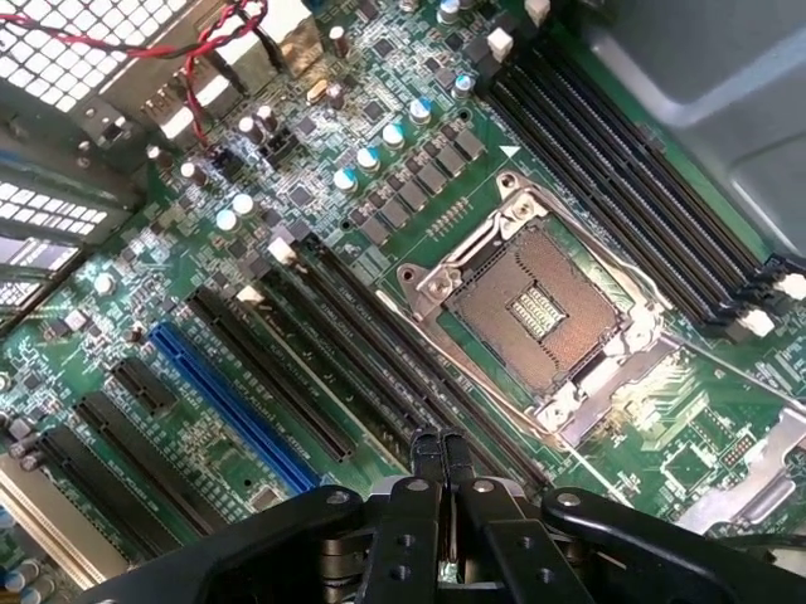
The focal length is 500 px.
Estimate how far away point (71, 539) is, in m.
0.189
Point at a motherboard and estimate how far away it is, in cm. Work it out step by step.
Position in the image: (430, 223)
Opposite edges: (28, 314), (767, 244)
Size in the image = √((767 - 28)² + (314 - 244)²) = 742 px
Physical size ≈ 30.6 cm
Depth = focal length · physical size / size in the image = 500 · 30.6 / 742 = 20.6 cm
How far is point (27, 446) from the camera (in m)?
0.193
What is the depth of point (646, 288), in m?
0.204
